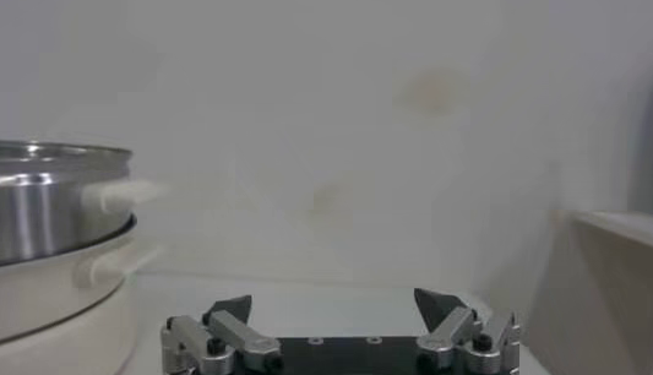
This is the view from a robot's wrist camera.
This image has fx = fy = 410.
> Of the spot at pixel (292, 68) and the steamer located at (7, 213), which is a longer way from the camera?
The spot at pixel (292, 68).
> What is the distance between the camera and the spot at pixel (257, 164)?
About 66.0 centimeters.
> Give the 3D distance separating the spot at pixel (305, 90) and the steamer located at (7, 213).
About 44.6 centimeters.
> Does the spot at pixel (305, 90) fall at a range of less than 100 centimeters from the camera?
Yes.
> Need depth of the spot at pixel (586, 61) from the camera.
About 62.7 centimeters.
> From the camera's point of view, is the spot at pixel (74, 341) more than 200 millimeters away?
Yes.
